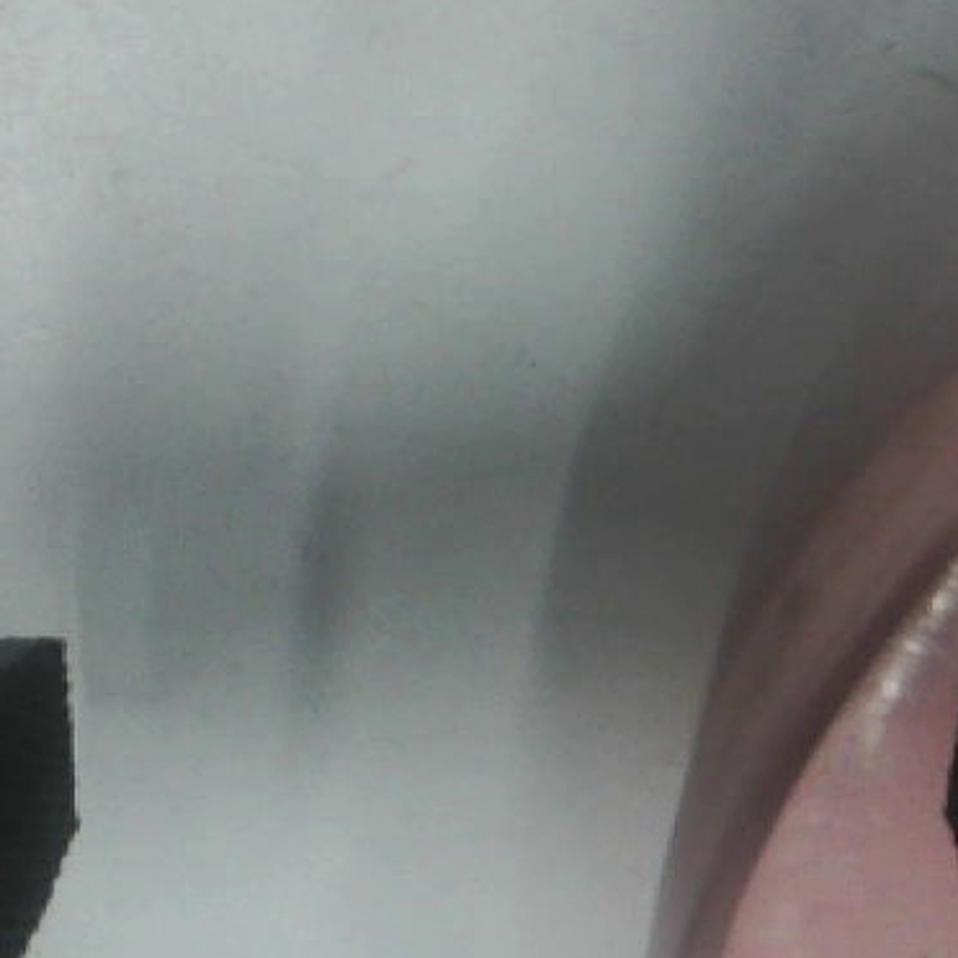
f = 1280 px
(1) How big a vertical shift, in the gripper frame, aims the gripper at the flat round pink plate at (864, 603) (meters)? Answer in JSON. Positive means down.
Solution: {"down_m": -0.003}
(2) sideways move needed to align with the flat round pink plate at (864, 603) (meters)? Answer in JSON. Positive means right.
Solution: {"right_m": 0.037}
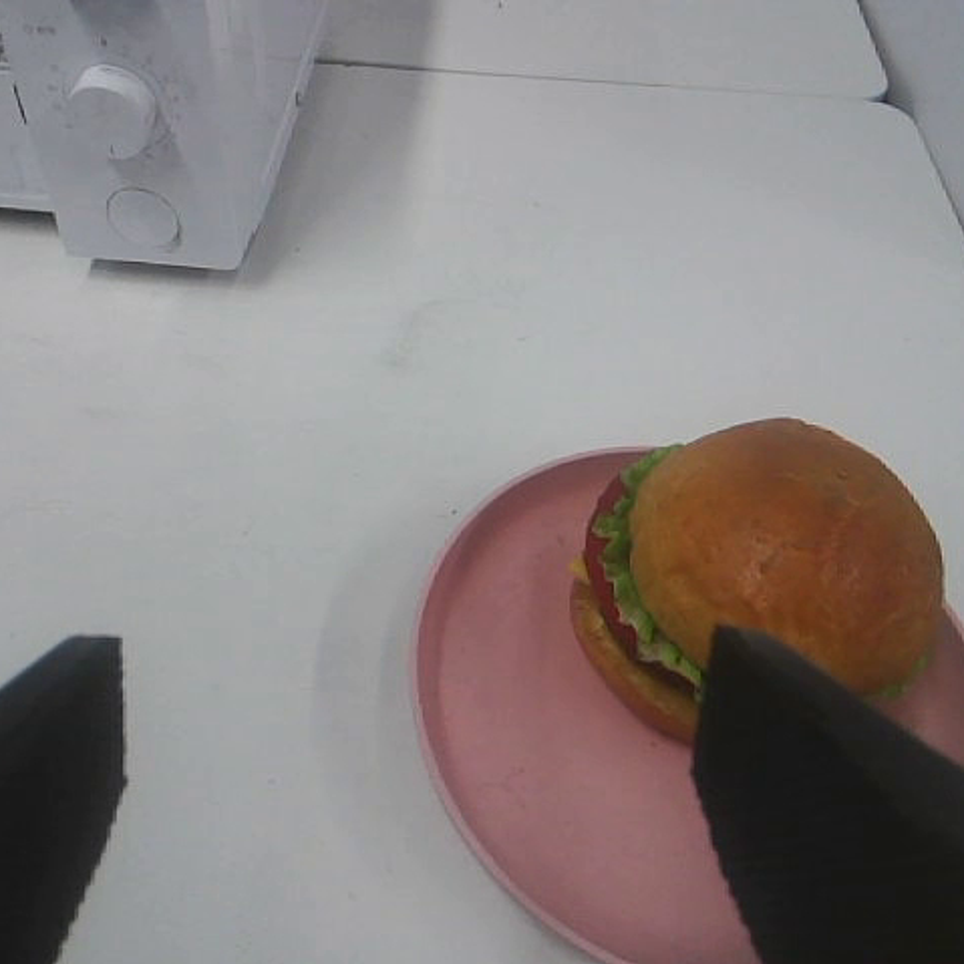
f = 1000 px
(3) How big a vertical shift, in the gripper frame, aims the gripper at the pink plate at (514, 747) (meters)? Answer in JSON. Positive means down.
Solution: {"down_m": 0.162}
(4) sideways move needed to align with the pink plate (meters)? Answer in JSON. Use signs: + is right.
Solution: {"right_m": 0.041}
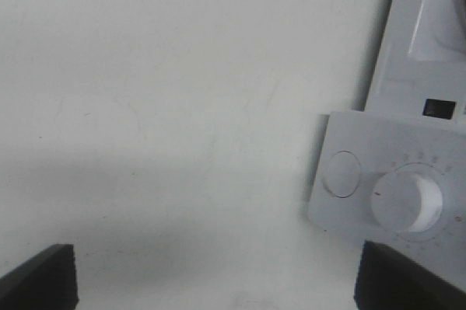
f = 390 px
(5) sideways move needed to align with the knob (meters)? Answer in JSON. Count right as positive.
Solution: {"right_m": 0.113}
